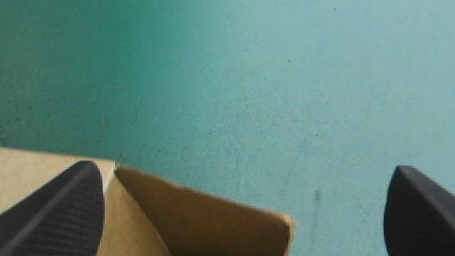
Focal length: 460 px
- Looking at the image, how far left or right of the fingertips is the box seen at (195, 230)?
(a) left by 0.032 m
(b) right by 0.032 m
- a
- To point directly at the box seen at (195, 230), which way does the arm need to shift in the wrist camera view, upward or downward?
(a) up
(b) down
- b
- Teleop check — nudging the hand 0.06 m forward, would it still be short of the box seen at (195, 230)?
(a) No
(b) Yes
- b
